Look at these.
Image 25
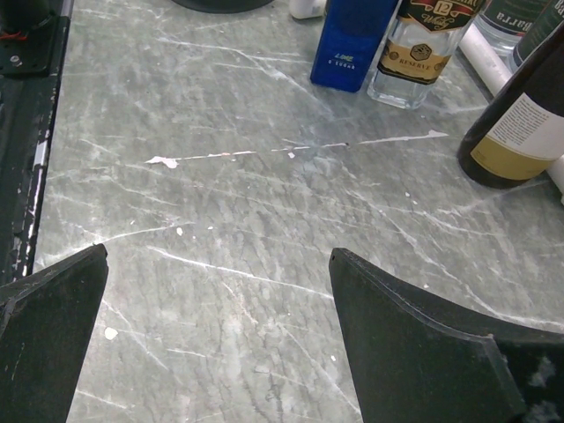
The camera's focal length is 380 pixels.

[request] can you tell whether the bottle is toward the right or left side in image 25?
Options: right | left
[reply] right
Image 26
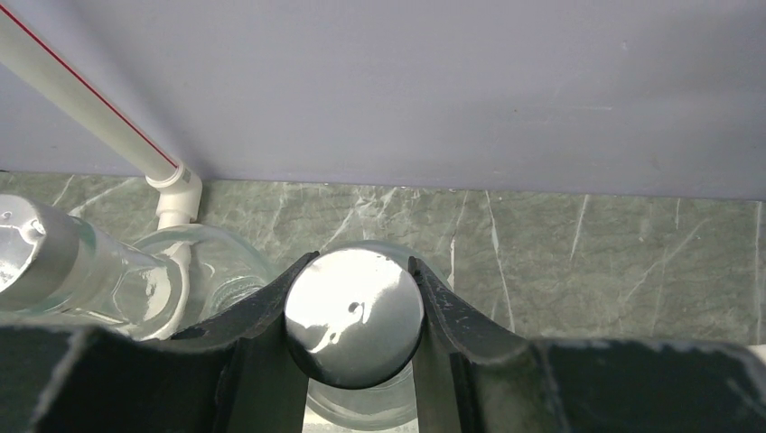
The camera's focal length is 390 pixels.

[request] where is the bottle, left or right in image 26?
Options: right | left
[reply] left
